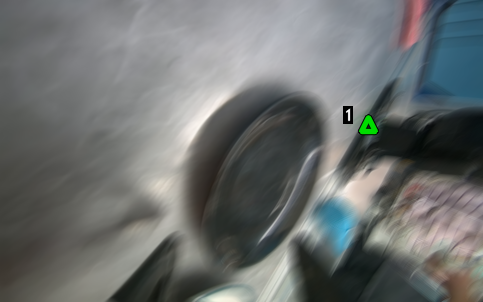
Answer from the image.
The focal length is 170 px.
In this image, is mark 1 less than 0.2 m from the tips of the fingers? No
